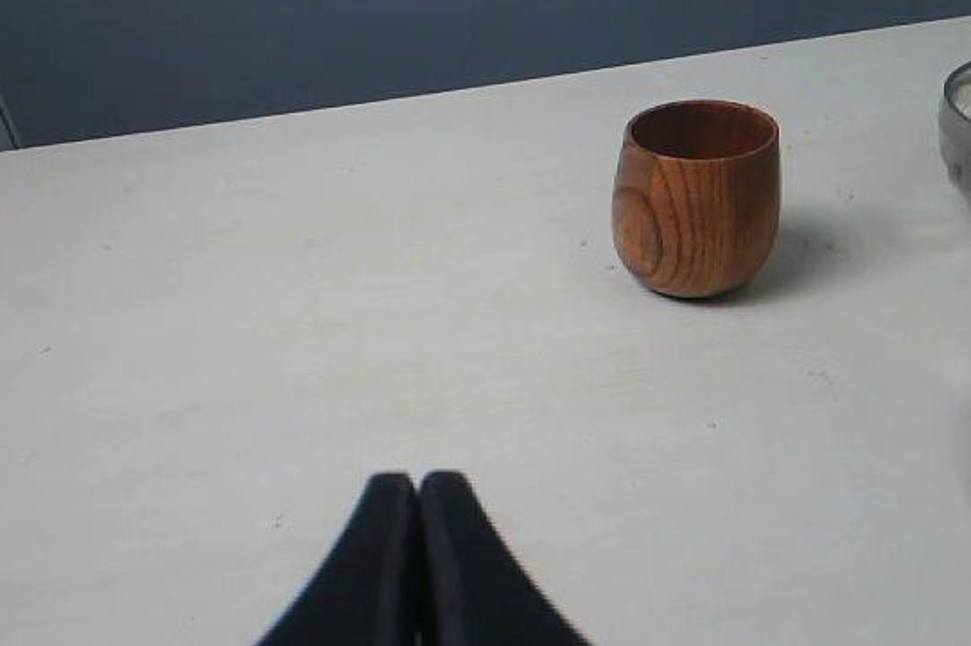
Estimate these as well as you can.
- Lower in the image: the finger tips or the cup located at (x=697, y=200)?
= The finger tips.
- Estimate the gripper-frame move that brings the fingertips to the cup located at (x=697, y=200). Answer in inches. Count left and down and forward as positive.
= [-5.3, 1.1, 11.9]
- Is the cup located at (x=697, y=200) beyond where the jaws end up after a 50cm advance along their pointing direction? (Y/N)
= N.
